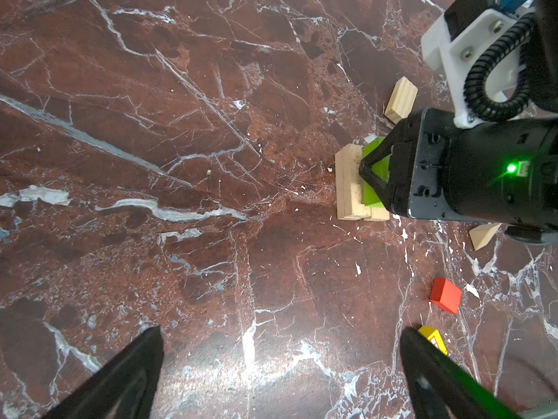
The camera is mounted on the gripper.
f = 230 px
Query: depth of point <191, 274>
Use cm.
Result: about 21.6 cm
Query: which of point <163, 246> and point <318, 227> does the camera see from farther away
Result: point <318, 227>
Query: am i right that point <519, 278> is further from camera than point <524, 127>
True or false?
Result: true
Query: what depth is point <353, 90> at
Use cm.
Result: about 31.2 cm
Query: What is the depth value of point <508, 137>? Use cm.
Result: about 12.4 cm
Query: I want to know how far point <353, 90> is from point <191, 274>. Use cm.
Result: about 28.9 cm
